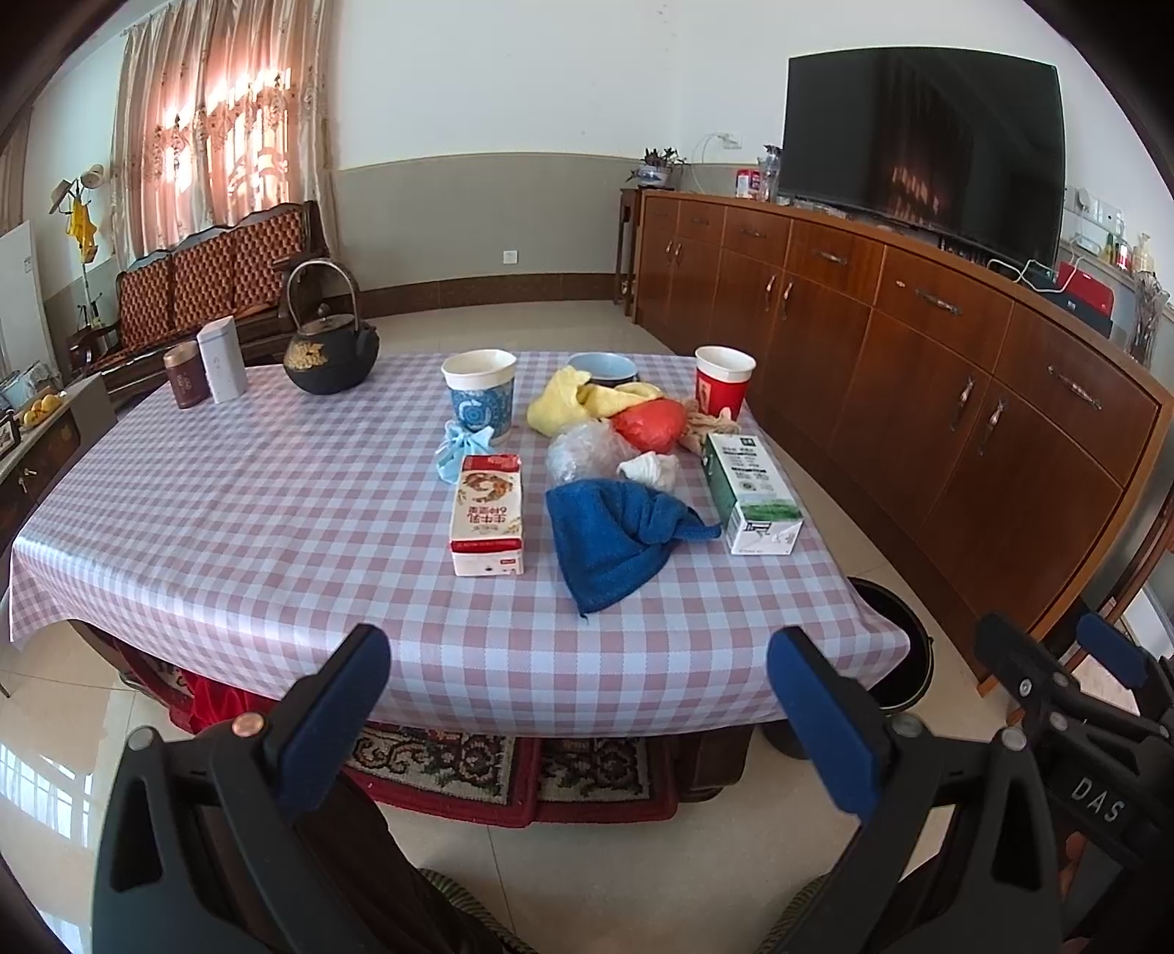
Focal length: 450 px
Q: Look at the dark teapot at pixel (332, 352). Is the blue towel at pixel (617, 531) closer to the camera than that, or farther?
[A] farther
[B] closer
A: [B] closer
Q: Compared with the blue towel at pixel (617, 531), which side is the dark teapot at pixel (332, 352) on in the image, left or right?
[A] right
[B] left
A: [B] left
Q: The spot occupied by the blue towel at pixel (617, 531) is where the blue patterned paper cup at pixel (478, 379) needs to end up; what move in the camera's left/right, up/down and forward/back directions gets it there?
[A] left by 5 inches, up by 5 inches, back by 3 inches
[B] left by 5 inches, down by 5 inches, back by 3 inches
[C] right by 5 inches, up by 5 inches, back by 3 inches
[D] right by 5 inches, down by 5 inches, back by 3 inches
A: [D] right by 5 inches, down by 5 inches, back by 3 inches
Q: Is the blue towel at pixel (617, 531) narrow enough for the fingers, given they open to 2.6 inches?
[A] Yes
[B] No
A: [B] No
Q: In the image, going from the blue towel at pixel (617, 531) to the dark teapot at pixel (332, 352), is the direction up or down?
[A] up
[B] down
A: [A] up
